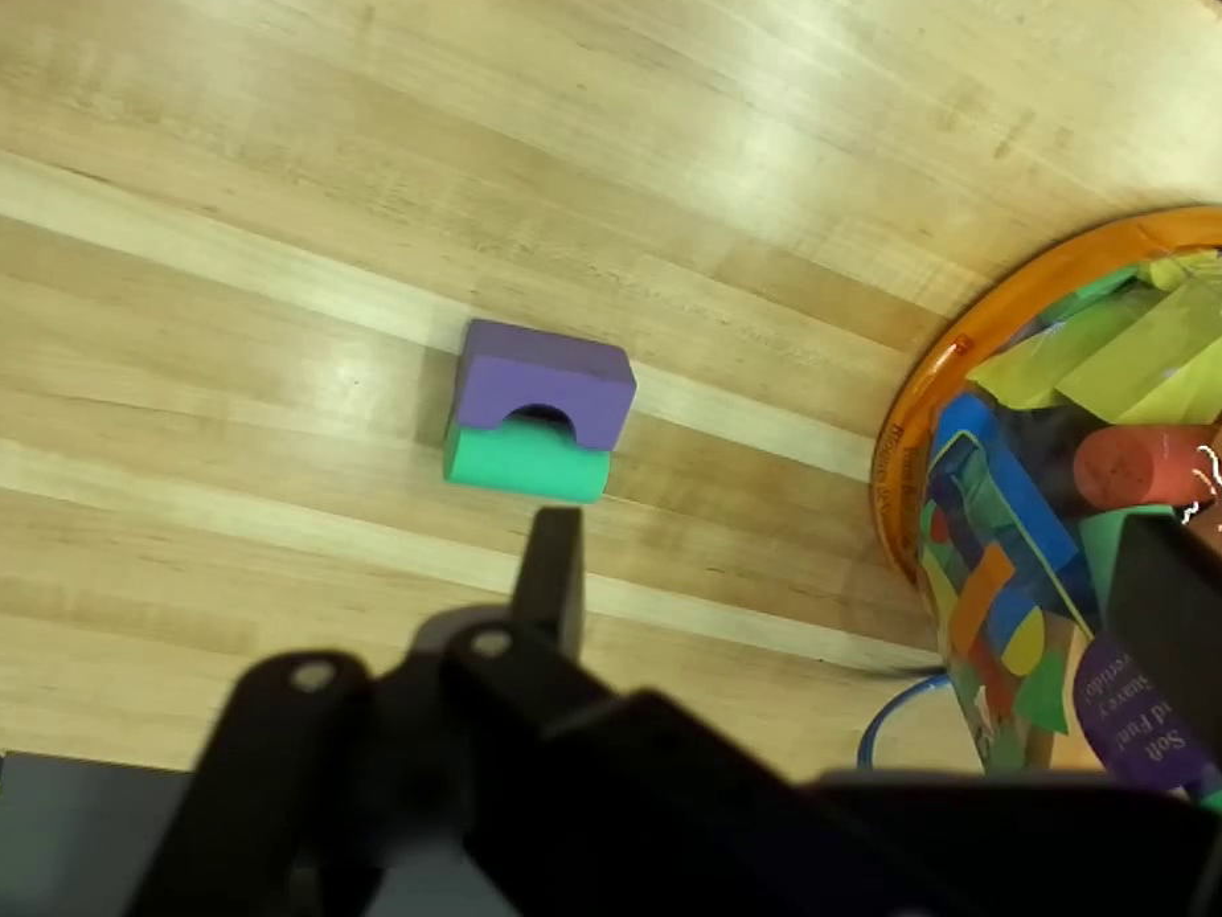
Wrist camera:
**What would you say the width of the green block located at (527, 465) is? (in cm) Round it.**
4

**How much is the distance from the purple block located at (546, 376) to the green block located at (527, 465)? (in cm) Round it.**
5

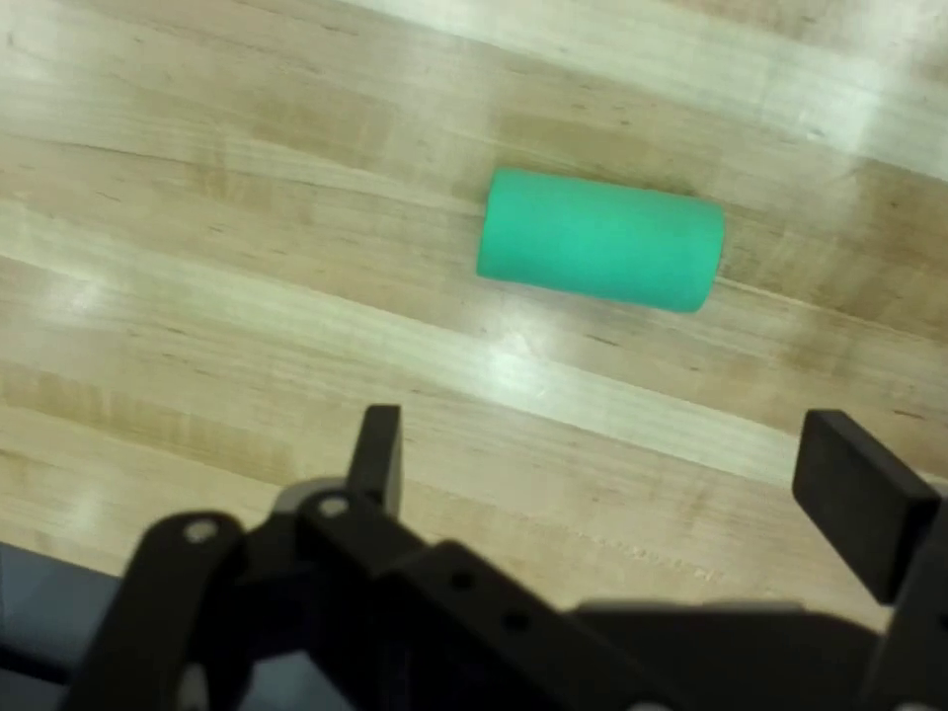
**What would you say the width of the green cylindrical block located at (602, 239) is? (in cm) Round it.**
4

